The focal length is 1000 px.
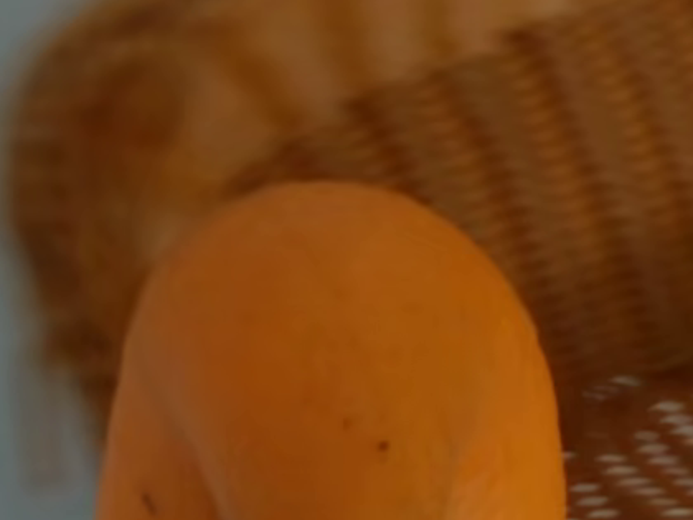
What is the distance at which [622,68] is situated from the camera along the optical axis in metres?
0.308

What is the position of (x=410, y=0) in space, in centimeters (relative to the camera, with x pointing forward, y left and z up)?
(29.6, -1.8, 7.5)

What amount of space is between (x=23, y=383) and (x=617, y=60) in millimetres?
200

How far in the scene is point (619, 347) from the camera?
31.8 centimetres

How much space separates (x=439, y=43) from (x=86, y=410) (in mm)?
150

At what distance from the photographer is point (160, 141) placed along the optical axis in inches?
11.39

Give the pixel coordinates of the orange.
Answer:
(332, 425)

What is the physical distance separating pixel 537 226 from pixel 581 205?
15 millimetres

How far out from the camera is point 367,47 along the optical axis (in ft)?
0.972

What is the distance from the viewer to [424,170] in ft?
0.990

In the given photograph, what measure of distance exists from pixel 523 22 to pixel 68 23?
0.131 meters

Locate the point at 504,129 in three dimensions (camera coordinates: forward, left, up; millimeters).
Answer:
(304, -47, 39)

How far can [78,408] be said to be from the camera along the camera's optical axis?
29.3 centimetres

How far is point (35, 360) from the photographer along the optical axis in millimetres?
289

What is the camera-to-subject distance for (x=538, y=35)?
30.3 cm
